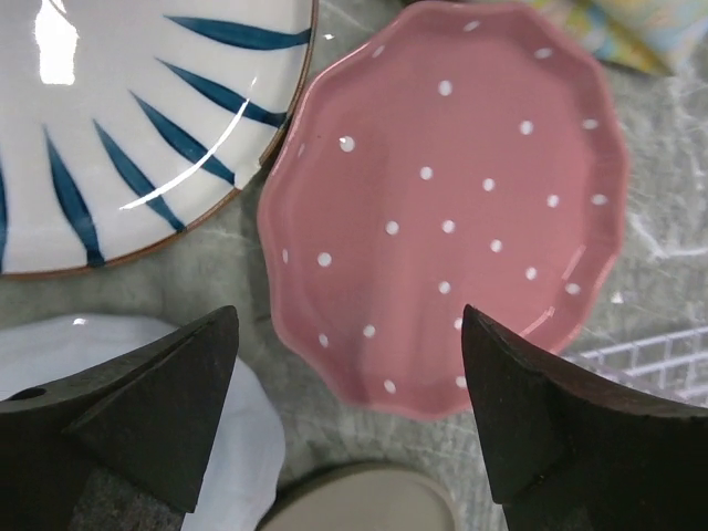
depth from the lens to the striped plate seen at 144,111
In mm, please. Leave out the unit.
157
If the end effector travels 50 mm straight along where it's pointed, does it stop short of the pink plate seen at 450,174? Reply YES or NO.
YES
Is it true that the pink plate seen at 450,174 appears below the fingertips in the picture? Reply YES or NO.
NO
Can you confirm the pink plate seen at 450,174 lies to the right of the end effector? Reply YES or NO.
YES
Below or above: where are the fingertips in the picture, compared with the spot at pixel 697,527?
above
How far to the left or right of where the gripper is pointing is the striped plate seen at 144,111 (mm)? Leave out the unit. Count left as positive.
74
